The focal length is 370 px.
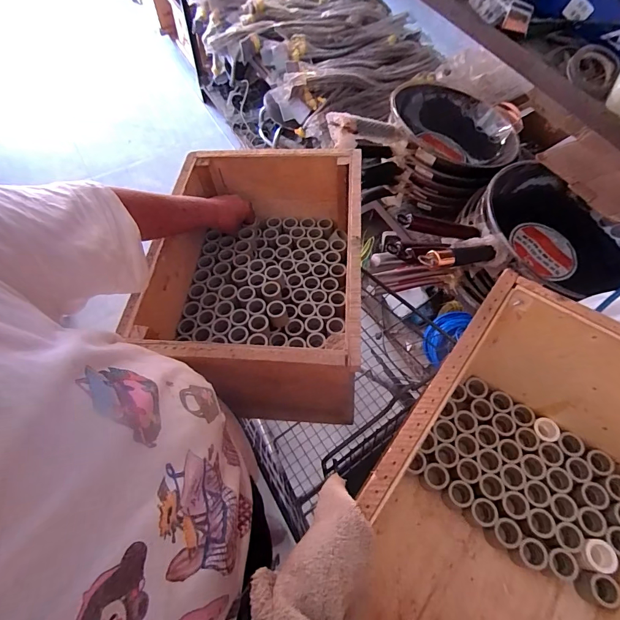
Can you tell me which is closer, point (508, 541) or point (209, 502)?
point (209, 502)

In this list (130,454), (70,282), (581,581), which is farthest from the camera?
(581,581)

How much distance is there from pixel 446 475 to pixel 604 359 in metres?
0.237

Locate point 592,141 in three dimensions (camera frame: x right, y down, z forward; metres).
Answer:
(0.675, -0.402, 0.885)

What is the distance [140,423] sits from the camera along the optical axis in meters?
0.269

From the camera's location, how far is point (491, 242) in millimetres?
693

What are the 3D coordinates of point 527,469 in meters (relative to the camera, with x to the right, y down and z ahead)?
(0.295, 0.216, 0.502)

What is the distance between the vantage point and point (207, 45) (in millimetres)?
1455

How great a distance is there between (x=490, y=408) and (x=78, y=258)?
1.822 feet

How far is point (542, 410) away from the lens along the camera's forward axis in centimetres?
52.8

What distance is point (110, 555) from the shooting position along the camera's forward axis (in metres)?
0.208

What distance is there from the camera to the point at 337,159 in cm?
63.4

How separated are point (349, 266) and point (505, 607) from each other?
46.4 centimetres

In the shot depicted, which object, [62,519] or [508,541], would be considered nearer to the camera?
[62,519]

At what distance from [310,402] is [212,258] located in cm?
31.7

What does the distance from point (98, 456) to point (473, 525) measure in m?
0.485

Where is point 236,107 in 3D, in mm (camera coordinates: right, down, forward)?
(-402, -1103, 2015)

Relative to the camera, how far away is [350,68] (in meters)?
1.294

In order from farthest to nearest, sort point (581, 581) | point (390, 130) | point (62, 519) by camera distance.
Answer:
point (390, 130) > point (581, 581) > point (62, 519)

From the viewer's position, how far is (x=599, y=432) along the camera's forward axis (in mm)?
484

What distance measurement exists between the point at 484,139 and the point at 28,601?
130.9 centimetres

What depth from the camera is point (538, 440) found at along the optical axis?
1.691 feet
